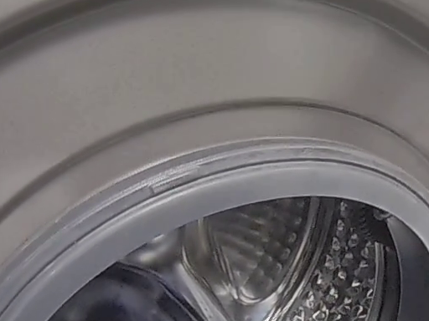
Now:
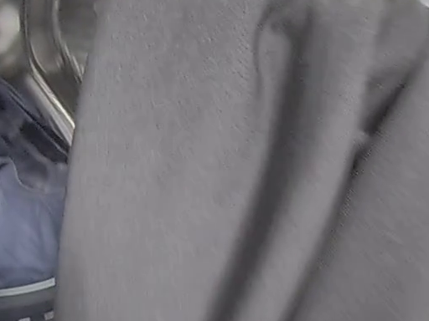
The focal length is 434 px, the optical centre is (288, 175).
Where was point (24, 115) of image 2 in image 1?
[164, 290]
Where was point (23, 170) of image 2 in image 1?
out of view
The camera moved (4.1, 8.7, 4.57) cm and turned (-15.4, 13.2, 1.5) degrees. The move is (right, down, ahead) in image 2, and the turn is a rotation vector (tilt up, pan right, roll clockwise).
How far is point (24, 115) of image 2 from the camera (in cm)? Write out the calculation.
Same point in image 1: (164, 290)
Lens distortion: too large to triangulate
Depth by eye ≈ 44.6 cm
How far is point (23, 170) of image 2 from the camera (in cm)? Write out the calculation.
Same point in image 1: out of view, so can't triangulate
Depth by eye ≈ 47.0 cm
